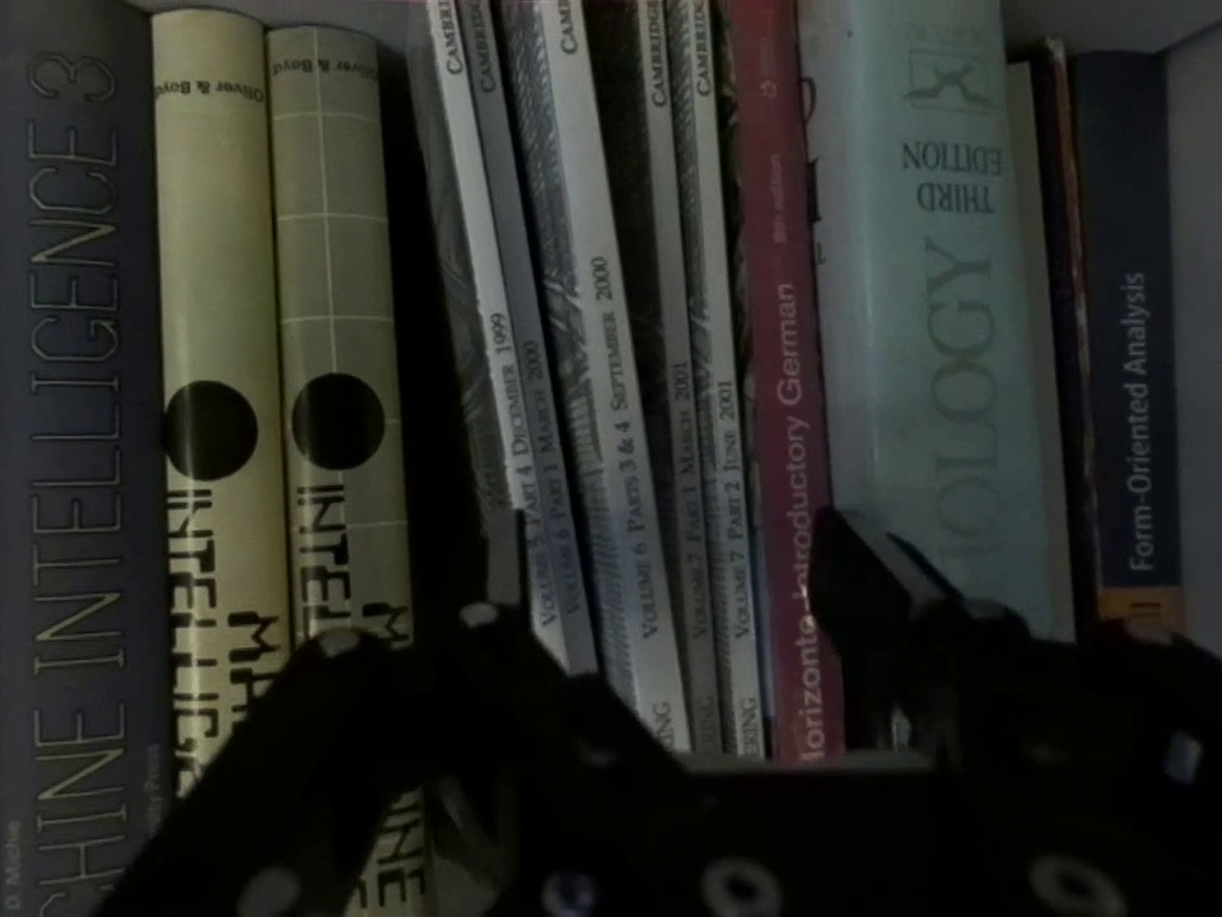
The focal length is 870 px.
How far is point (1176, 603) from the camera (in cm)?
21.8
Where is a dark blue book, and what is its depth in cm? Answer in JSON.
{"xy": [1130, 333], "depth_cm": 21.8}
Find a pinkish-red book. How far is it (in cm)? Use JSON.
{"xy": [788, 434], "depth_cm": 18.3}
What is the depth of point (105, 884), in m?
0.195
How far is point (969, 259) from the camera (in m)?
0.179
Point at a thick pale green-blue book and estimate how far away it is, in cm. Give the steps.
Position in the image: (961, 305)
Edge pixels: (821, 330), (1026, 308)
Span in pixels = sqrt((1026 - 821)^2 + (330 - 308)^2) = 206 px
Physical span: about 4.3 cm
Distance from the camera = focal length * physical span / span in pixels = 870 * 4.3 / 206 = 18.2 cm
